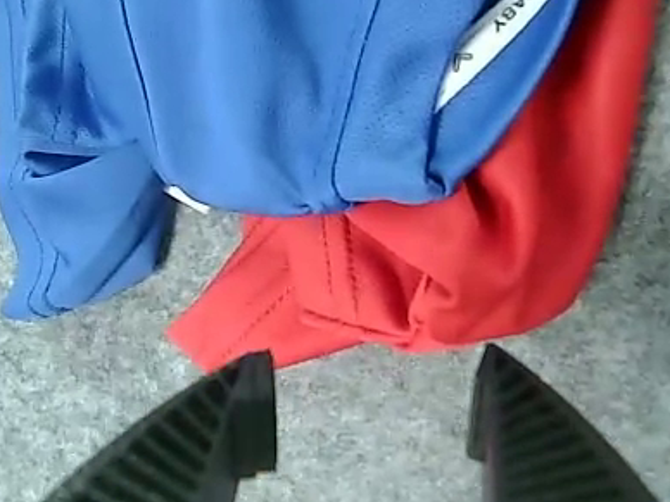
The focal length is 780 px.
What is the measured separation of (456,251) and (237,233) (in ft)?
0.287

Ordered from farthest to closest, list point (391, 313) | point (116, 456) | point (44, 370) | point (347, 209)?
point (44, 370) → point (391, 313) → point (347, 209) → point (116, 456)

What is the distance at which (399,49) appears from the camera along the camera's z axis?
16.6 cm

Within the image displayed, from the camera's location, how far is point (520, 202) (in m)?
0.168

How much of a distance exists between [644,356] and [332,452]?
0.289ft

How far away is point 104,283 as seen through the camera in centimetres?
23.5

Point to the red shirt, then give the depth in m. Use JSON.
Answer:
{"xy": [496, 256], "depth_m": 0.167}

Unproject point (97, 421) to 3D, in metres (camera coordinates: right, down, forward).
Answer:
(-0.076, 0.055, 0.250)

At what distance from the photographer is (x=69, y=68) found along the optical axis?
22.6 cm

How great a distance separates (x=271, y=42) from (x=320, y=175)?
1.22 inches

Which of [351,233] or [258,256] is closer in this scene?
[351,233]

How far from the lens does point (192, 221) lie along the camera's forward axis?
0.779 ft

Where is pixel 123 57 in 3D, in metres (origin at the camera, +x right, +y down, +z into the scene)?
(-0.052, -0.047, 0.190)

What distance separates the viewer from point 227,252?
0.767 feet

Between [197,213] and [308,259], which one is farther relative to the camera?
[197,213]

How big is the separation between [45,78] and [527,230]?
0.473 ft

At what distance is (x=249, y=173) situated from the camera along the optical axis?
0.176 meters

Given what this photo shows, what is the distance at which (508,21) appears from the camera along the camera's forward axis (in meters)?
0.167

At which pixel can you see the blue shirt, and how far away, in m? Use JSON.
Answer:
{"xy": [289, 14], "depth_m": 0.169}
